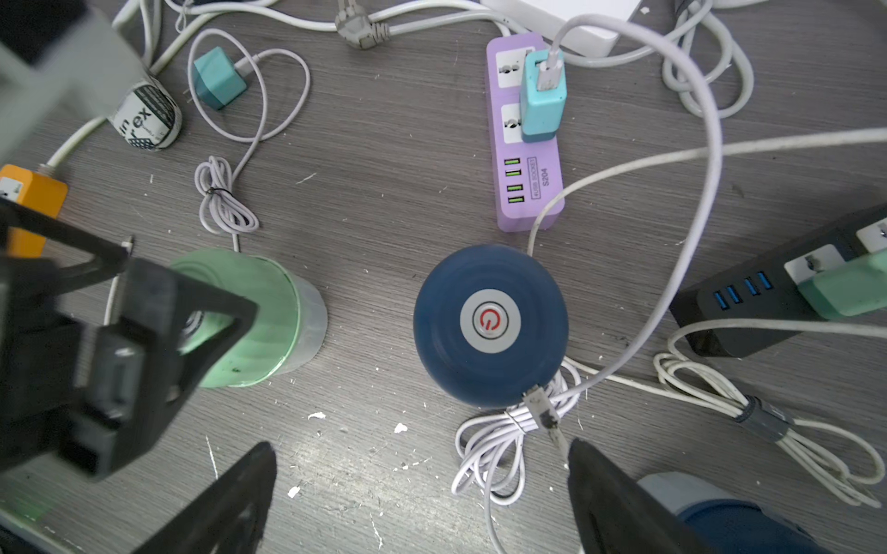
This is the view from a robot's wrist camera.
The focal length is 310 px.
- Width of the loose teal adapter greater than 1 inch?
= yes
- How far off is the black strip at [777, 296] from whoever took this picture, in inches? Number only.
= 8.2
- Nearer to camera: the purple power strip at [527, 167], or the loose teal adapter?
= purple power strip
